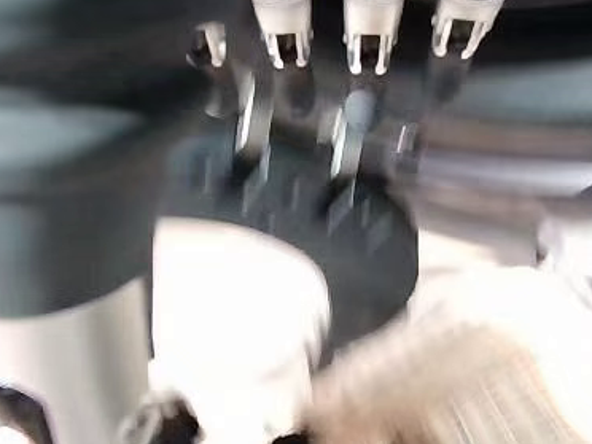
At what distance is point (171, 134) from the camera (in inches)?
2.60

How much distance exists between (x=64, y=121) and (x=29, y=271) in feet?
0.072

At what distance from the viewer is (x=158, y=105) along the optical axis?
63 millimetres

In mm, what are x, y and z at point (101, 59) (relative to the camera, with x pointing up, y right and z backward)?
(18, -21, -56)

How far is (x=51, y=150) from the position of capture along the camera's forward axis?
58 mm

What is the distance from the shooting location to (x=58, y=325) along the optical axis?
0.073m

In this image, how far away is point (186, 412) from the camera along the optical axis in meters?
0.159

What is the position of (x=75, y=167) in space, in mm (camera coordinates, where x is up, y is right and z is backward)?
(6, -26, -60)

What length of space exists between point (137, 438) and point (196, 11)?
72 millimetres

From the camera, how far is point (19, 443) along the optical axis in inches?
3.11

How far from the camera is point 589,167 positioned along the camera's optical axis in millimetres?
283

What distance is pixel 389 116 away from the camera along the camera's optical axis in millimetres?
251

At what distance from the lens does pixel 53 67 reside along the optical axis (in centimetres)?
5.4

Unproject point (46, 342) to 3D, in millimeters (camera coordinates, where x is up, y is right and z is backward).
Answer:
(-18, -36, -73)
